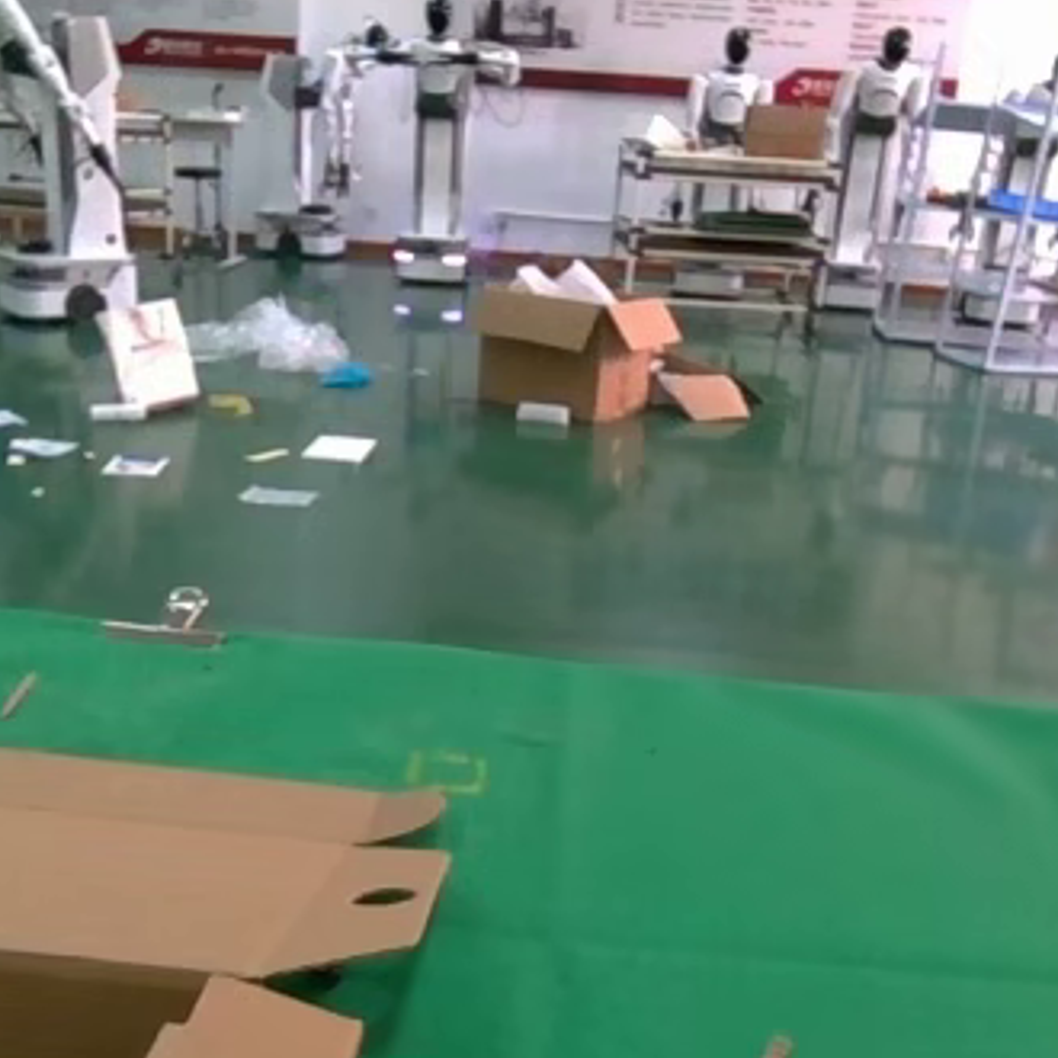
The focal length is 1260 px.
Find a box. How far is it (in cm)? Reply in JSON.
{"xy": [572, 354], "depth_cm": 406.1}
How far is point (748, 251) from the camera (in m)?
5.348
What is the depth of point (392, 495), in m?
3.390
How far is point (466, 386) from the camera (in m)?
4.395
